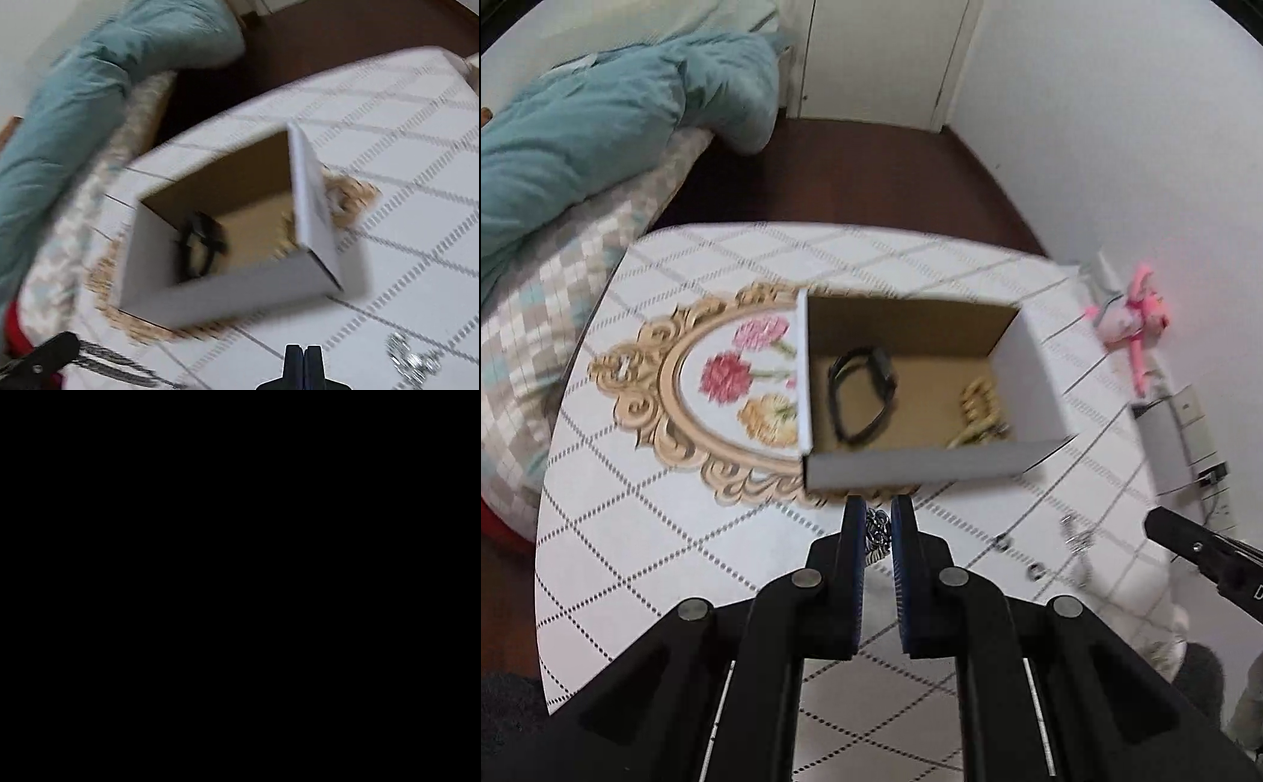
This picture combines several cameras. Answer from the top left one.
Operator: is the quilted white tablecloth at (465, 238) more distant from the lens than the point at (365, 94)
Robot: no
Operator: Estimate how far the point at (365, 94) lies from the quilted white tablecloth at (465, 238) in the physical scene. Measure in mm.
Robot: 210
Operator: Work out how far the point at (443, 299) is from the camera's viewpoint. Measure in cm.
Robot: 18.1
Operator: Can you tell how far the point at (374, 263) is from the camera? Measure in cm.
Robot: 22.5
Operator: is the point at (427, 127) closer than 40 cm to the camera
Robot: yes
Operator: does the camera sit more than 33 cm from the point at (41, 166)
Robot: yes
